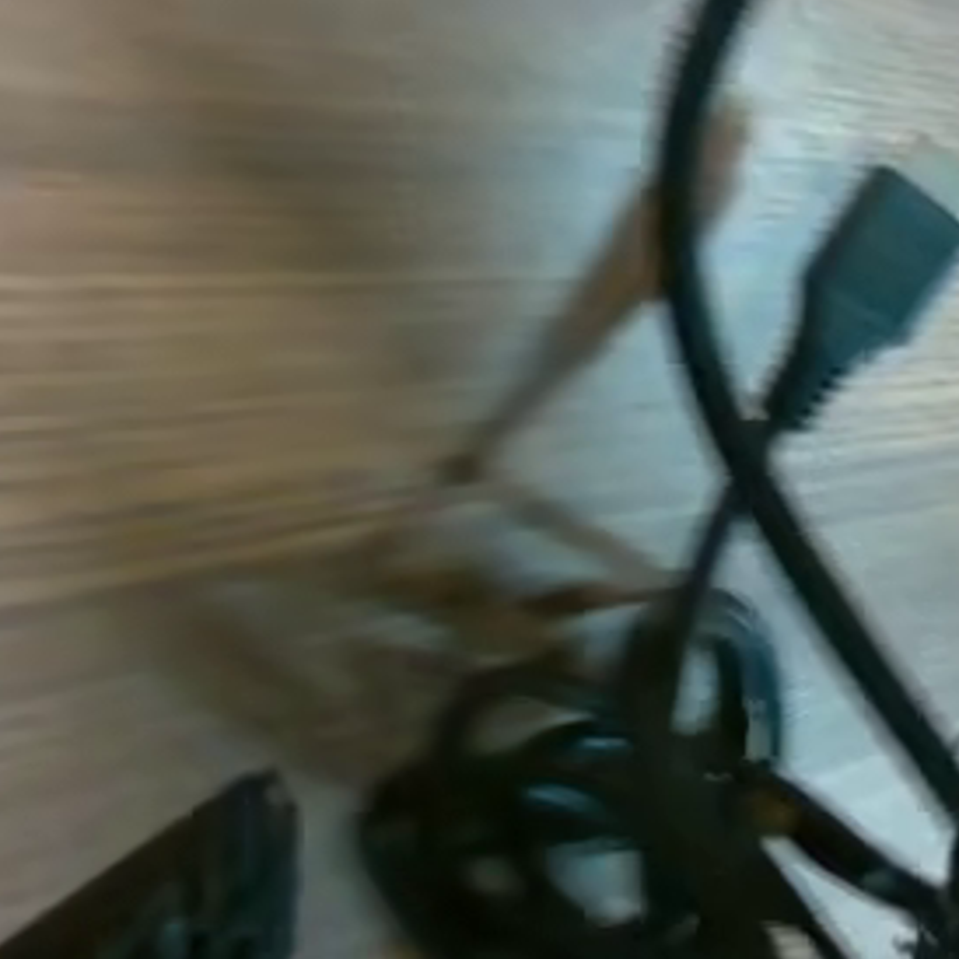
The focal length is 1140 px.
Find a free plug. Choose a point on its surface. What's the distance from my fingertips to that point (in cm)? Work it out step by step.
Where the fingertips would meet: at (632, 839), depth ≈ 9.5 cm
Free plug: at (883, 250), depth ≈ 17.6 cm
Ahead = object depth − fingertip depth = 17.6 − 9.5 = 8.1 cm
Right of the fingertips ≈ 3.8 cm
Down from the fingertips ≈ -6.3 cm
Total distance = √(ahead² + right² + down²) = √(8.1² + 3.8² + (-6.3)²) = 10.9 cm
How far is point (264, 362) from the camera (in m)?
0.150
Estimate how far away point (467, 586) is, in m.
0.182
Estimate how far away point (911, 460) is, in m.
0.247
